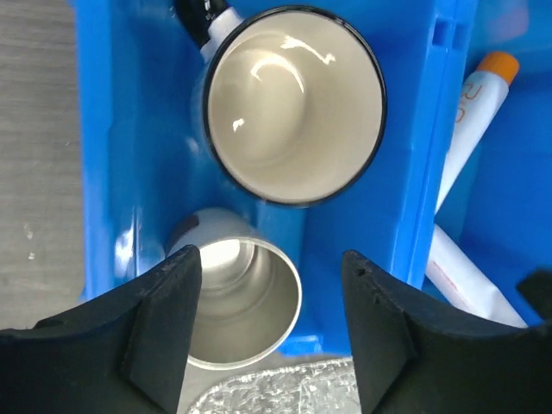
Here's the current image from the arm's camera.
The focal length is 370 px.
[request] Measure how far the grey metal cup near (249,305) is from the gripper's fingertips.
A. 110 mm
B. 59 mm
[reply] A. 110 mm
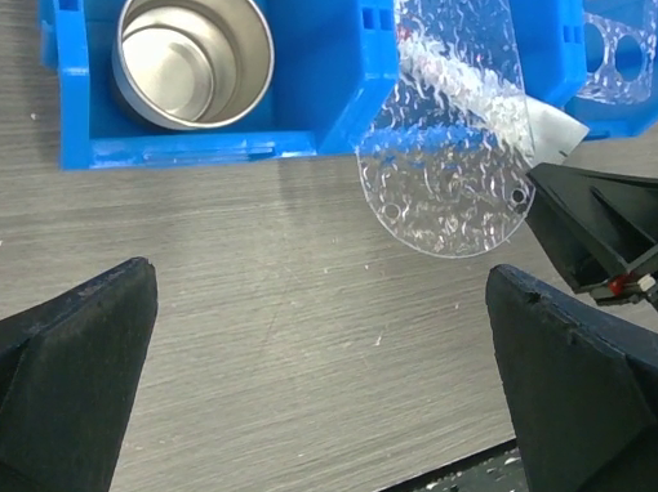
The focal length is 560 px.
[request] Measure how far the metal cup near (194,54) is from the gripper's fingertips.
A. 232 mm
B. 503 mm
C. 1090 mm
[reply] A. 232 mm
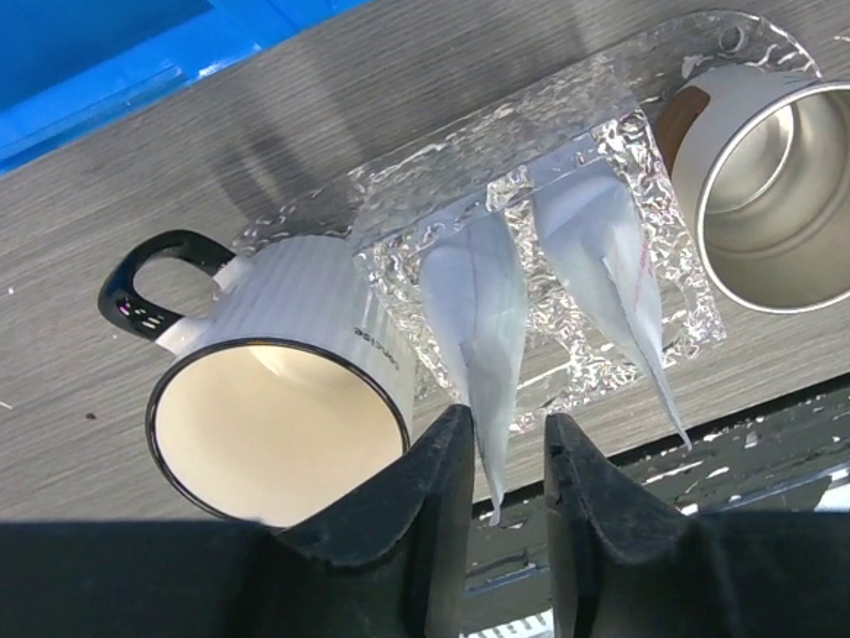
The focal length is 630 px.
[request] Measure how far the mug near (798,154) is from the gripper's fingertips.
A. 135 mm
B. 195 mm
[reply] B. 195 mm
